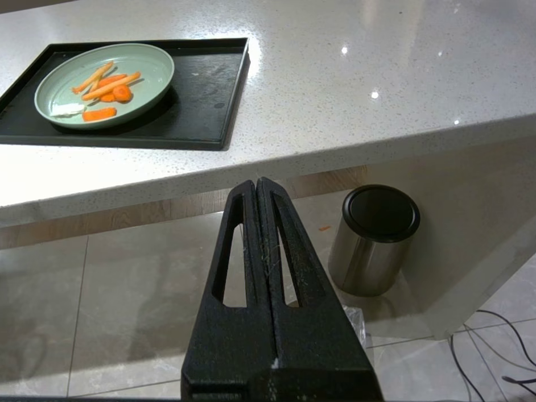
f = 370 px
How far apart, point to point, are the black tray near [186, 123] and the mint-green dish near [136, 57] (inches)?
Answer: 7.1 in.
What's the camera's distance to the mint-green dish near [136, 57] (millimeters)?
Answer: 570 mm.
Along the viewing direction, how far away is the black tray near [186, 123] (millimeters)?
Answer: 474 mm.
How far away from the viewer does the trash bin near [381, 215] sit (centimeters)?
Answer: 102.5 cm.
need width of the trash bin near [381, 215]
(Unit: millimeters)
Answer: 195 mm.
